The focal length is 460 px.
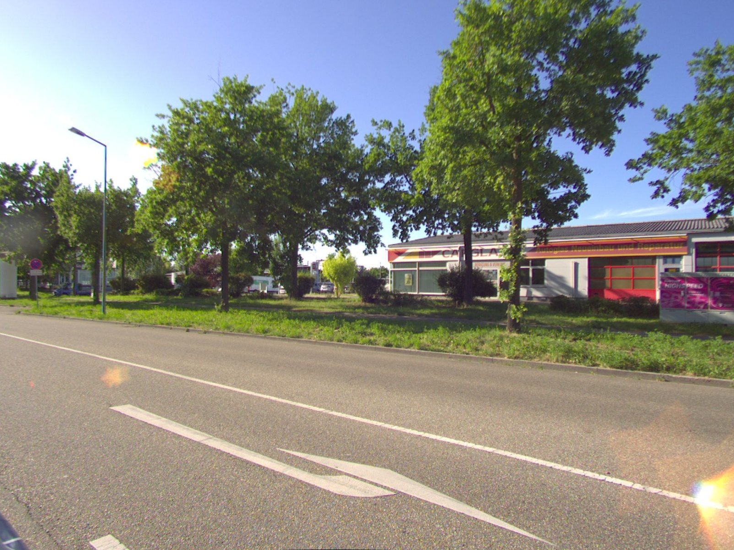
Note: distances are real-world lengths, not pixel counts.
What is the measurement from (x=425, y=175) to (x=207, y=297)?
89.6 ft

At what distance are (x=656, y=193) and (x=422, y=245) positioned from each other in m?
19.5

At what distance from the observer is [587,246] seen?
95.8 feet

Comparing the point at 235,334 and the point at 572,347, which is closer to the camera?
the point at 572,347

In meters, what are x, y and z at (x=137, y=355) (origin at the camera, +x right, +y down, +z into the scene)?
(-5.15, 1.76, 9.99)

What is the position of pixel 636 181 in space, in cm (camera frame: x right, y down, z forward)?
(1028, -347, 1819)

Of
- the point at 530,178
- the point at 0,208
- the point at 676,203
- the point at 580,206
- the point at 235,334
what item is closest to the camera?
the point at 530,178

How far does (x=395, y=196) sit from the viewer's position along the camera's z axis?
69.0 feet

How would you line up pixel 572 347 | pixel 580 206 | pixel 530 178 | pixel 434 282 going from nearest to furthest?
pixel 572 347 < pixel 530 178 < pixel 580 206 < pixel 434 282

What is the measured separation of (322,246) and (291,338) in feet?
59.4

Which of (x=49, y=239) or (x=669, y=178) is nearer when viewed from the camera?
(x=669, y=178)

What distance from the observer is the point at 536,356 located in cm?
994

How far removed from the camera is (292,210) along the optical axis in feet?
65.4

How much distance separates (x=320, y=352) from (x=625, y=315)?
13.0 meters

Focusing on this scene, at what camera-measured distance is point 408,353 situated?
1118 cm

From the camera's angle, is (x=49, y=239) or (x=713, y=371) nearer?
(x=713, y=371)

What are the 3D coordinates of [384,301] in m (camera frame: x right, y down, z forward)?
(0.96, 1.46, 25.54)

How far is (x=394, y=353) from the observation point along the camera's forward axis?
11.4 m

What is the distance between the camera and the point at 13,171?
3233 centimetres

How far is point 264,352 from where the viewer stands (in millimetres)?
11167

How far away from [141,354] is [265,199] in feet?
28.0

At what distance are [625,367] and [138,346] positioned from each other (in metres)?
11.3

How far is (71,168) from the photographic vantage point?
32837 millimetres
